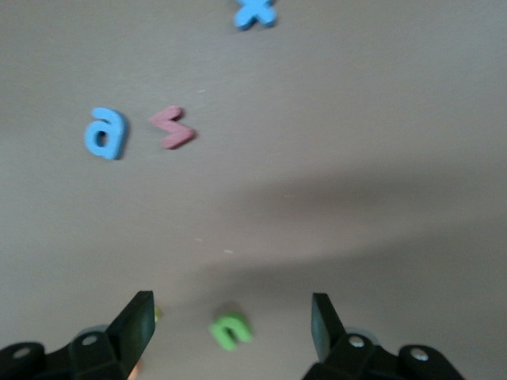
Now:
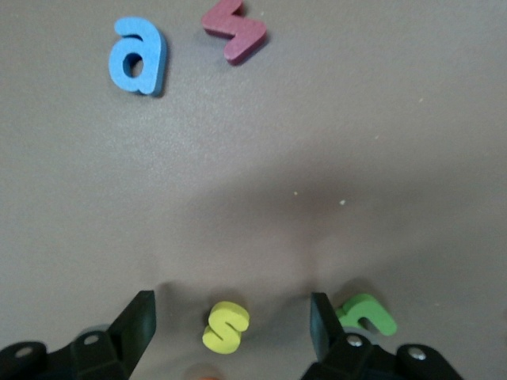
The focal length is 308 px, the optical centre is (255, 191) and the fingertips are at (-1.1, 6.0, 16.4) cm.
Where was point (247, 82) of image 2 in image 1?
[177, 161]
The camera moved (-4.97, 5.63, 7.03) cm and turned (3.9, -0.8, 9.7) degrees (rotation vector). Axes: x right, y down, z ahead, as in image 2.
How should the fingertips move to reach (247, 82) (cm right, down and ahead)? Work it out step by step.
Same point in image 1: (177, 161)
Lens distortion: small
Corrected for the turn = (177, 161) rotated by (-3.9, 0.8, -9.7) degrees = (180, 195)
Disparity in y = 195 - 82 = 113 px
Pixels from centre = 195 - 191 = 4 px
Depth = (focal length * move down - pixels from centre * move ahead) / disparity = (308 * 5.63 - 4 * 7.03) / 113 = (1734.04 - 28.12) / 113 = 1705.92 / 113 = 15.1 cm
Right of the camera = (x - centre x) * depth / focal length = (247 - 255) * 15.1 / 308 = -0.4 cm
Down from the camera = (y - centre y) * depth / focal length = (82 - 191) * 15.1 / 308 = -5.3 cm
Offset = (right, down, depth) - fingertips = (-0.4, -5.3, 15.1) - (-1.1, 6.0, 16.4) = (0.7, -11.3, -1.3) cm
Between the fingers? no
